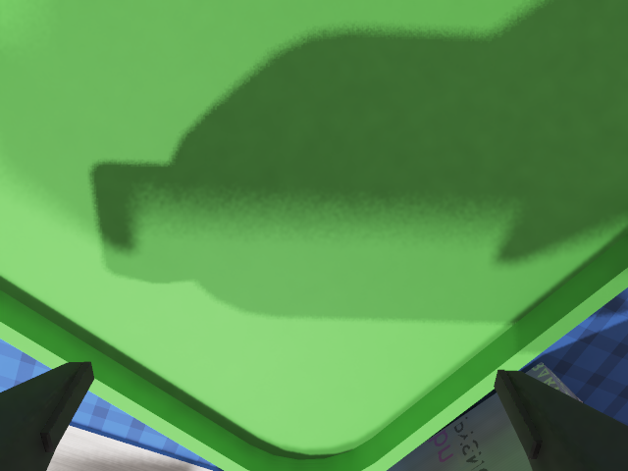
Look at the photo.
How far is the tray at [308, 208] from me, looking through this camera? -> approximately 4.9 inches
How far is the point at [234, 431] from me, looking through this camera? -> approximately 6.1 inches
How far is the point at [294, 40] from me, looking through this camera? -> approximately 4.2 inches
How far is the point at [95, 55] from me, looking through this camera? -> approximately 4.3 inches
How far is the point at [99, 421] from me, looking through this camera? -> approximately 6.1 inches
